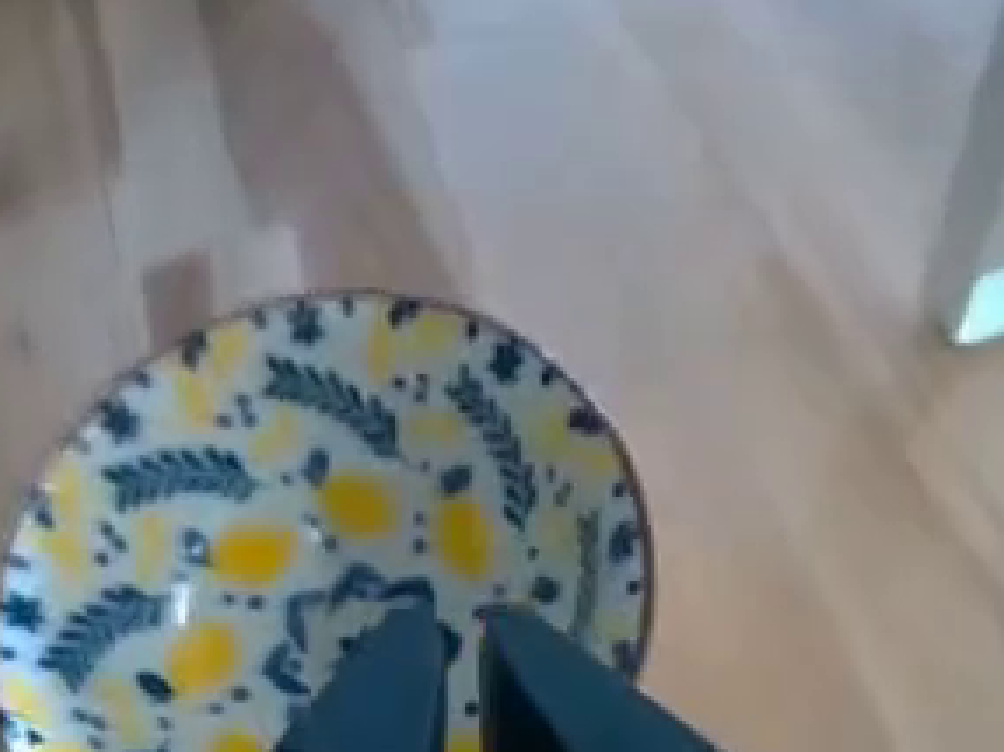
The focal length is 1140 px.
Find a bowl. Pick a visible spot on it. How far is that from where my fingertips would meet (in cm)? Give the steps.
Where the fingertips would meet: at (471, 652), depth ≈ 10.9 cm
Bowl: at (351, 456), depth ≈ 24.0 cm
Ahead = object depth − fingertip depth = 24.0 − 10.9 = 13.1 cm
Right of the fingertips ≈ -1.3 cm
Down from the fingertips ≈ -1.9 cm
Total distance = √(ahead² + right² + down²) = √(13.1² + (-1.3)² + (-1.9)²) = 13.3 cm
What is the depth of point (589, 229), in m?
0.289
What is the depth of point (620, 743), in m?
0.076
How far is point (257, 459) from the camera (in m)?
0.239
